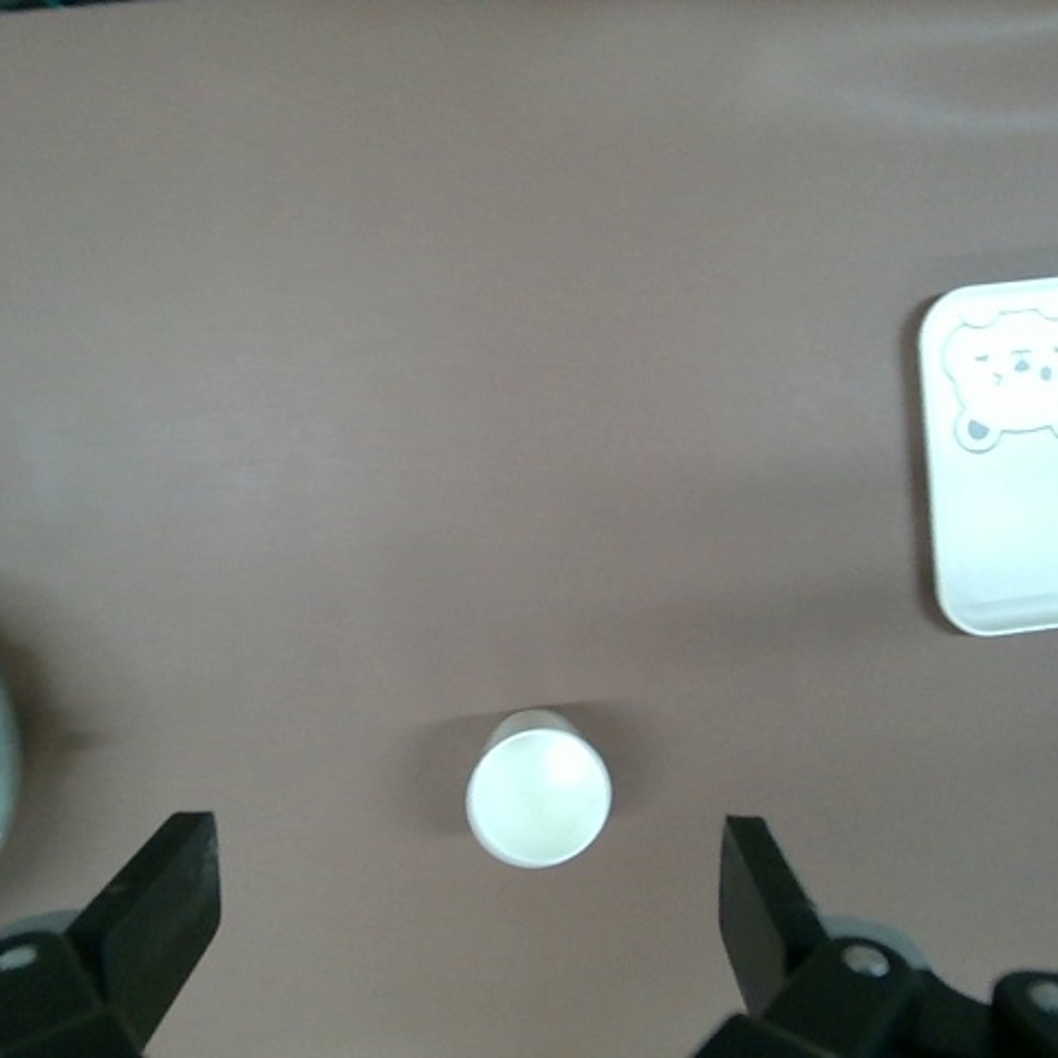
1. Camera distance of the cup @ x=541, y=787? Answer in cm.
It's about 47.5 cm away.
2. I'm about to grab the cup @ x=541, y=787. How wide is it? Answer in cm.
About 8.1 cm across.
